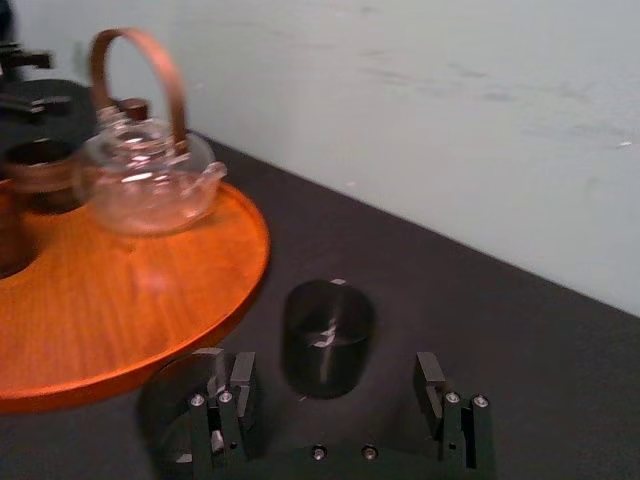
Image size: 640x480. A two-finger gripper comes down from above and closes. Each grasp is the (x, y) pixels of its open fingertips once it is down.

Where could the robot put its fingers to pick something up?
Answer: [[267, 328], [384, 349]]

